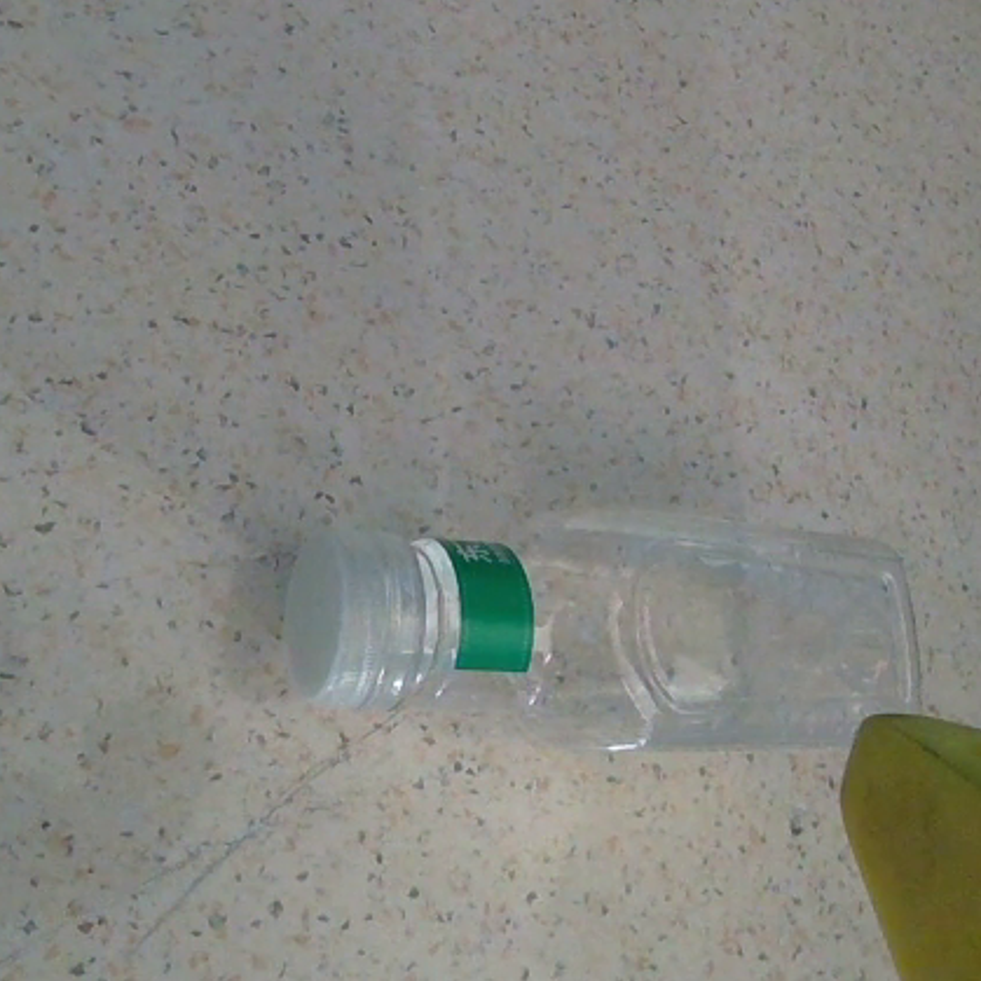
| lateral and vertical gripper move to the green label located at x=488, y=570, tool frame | 21 mm right; 51 mm down |
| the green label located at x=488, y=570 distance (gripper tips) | 117 mm |
